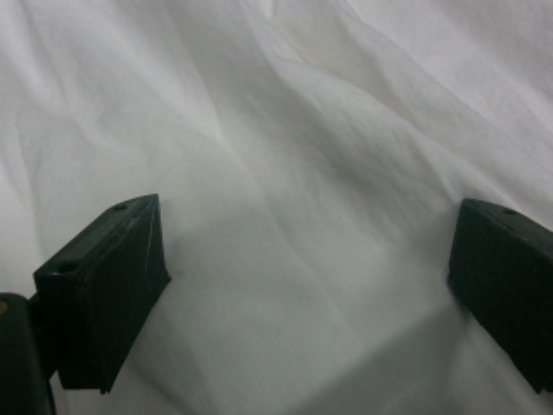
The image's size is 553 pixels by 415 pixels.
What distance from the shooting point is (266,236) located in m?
0.137

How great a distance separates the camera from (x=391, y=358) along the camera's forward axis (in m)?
0.105

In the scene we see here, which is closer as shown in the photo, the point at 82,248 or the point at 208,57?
the point at 82,248

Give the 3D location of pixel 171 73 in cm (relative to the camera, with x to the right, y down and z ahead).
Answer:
(-4.5, -5.8, 16.0)

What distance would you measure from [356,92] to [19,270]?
136 millimetres

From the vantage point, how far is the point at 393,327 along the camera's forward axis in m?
0.109

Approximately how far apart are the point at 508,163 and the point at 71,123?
0.566ft

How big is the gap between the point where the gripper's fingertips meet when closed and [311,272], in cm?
1.4

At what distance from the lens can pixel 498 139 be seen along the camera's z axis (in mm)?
140

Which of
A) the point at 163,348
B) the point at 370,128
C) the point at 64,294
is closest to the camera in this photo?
the point at 64,294

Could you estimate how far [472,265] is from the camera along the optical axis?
0.098m

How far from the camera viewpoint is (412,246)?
0.126 metres

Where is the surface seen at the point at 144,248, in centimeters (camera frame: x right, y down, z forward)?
(-3.4, 1.0, 9.5)

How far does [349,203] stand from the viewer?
5.63 inches

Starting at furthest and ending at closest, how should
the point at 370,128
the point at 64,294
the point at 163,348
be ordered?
the point at 370,128 → the point at 163,348 → the point at 64,294

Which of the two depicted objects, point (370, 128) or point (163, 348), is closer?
point (163, 348)

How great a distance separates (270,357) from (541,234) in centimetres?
8.7

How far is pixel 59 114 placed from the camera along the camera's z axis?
158 millimetres

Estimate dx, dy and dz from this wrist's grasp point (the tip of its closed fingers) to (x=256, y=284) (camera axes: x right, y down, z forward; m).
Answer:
(-0.015, 0.019, 0.016)

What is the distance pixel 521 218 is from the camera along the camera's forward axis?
0.295 feet

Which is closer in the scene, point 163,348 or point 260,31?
point 163,348

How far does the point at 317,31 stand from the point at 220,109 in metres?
0.054

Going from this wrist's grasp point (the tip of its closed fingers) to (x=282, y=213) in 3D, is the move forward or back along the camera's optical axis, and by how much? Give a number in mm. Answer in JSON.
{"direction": "forward", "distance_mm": 28}

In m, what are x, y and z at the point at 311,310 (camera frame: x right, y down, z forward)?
(0.010, 0.031, 0.112)

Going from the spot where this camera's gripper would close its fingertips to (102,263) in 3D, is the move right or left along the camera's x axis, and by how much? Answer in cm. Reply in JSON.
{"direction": "left", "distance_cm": 4.4}

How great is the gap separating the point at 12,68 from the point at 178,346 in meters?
0.145
